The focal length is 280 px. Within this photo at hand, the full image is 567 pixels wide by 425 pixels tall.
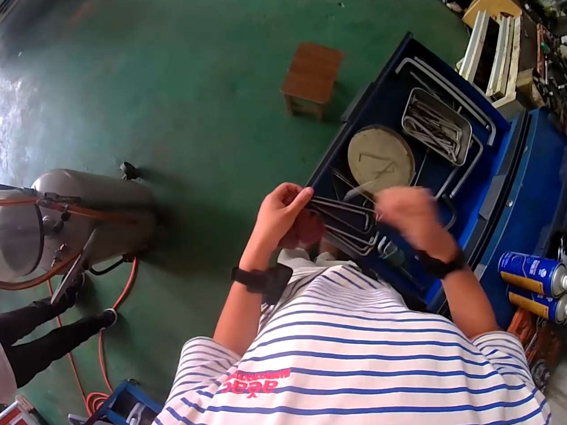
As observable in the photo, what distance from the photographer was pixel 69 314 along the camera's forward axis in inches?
50.46

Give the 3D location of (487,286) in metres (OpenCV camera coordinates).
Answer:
(0.422, 0.137, 0.436)

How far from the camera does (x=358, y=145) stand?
0.619 metres

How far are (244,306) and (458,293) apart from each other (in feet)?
1.071

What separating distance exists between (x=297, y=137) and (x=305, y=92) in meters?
0.292

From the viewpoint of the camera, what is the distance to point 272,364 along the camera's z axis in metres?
0.205

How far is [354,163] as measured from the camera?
61.6 centimetres

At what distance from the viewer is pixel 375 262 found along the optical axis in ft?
2.003

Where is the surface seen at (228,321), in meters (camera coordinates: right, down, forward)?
(-0.086, 0.168, 0.399)

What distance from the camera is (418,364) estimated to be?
18.6 cm

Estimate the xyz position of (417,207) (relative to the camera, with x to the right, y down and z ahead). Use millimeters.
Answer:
(162, -10, 306)

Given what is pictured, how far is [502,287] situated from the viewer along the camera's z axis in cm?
43.4

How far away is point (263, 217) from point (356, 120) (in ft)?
1.025

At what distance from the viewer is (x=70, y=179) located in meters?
0.736

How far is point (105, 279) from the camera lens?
1335 millimetres
